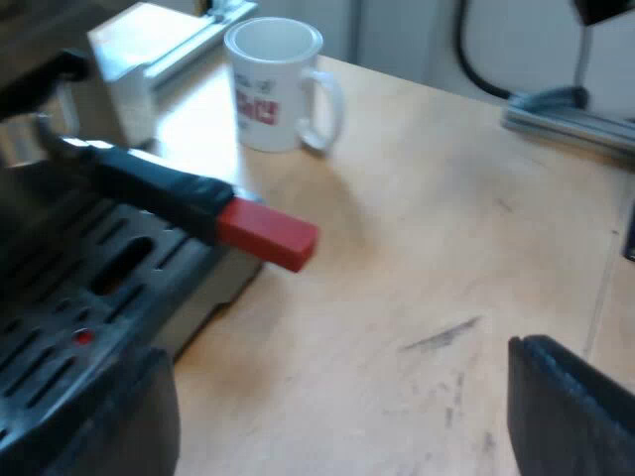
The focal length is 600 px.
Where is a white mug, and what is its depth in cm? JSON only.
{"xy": [272, 52], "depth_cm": 57.3}
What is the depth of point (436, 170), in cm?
56.7
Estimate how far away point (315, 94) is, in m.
0.56
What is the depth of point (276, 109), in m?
0.54
